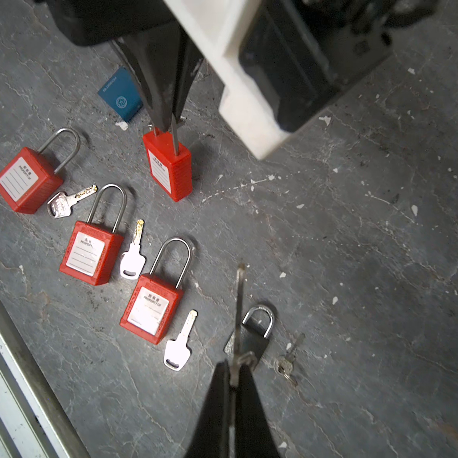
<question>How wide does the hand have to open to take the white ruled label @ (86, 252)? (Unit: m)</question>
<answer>0.027 m.</answer>
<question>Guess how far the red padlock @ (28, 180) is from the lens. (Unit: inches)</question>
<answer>9.4 in.</answer>
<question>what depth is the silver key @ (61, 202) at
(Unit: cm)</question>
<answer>25.4 cm.</answer>
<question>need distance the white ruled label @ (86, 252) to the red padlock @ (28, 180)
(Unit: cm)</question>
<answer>8.6 cm.</answer>
